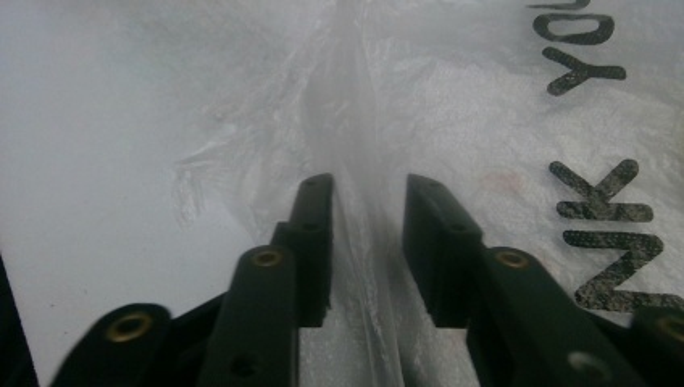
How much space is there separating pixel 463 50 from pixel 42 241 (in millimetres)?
163

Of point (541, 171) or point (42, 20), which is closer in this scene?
point (541, 171)

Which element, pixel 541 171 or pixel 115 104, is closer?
pixel 541 171

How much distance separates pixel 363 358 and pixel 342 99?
83mm

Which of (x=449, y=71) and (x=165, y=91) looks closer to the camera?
(x=449, y=71)

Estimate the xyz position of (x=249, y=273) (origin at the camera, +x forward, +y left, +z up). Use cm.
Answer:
(6.4, 1.7, -1.5)

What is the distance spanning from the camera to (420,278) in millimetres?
82

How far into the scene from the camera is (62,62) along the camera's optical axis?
0.515 ft

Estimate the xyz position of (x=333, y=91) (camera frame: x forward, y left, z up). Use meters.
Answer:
(0.127, 0.003, 0.037)

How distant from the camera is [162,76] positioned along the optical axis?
0.149 meters

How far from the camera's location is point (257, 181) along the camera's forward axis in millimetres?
109

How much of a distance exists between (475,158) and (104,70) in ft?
0.520

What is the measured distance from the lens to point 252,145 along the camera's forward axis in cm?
11.8

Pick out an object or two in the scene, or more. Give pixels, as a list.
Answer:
- clear plastic bag [452,97]

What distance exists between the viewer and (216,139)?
0.133 metres

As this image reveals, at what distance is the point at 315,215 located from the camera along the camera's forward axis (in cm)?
8.0

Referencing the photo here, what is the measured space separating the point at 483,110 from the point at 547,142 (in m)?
0.022

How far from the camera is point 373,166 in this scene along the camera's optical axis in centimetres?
10.6
